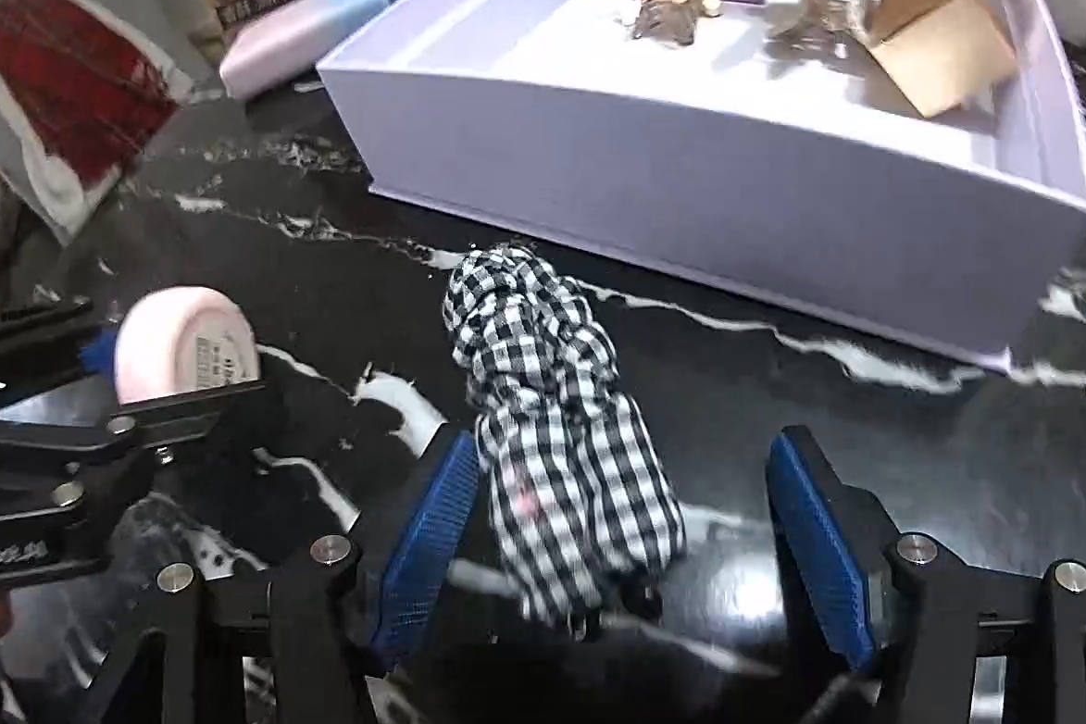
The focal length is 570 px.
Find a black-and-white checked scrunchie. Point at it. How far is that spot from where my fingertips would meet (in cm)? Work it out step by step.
Where the fingertips would meet: at (630, 440), depth ≈ 12.9 cm
Black-and-white checked scrunchie: at (586, 514), depth ≈ 10.3 cm
Ahead = object depth − fingertip depth = 10.3 − 12.9 = -2.6 cm
Right of the fingertips ≈ -0.9 cm
Down from the fingertips ≈ 0.8 cm
Straight-line distance = √(ahead² + right² + down²) = √((-2.6)² + (-0.9)² + 0.8²) = 2.9 cm
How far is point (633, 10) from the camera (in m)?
0.261
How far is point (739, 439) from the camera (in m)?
0.131
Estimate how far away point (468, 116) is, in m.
0.149
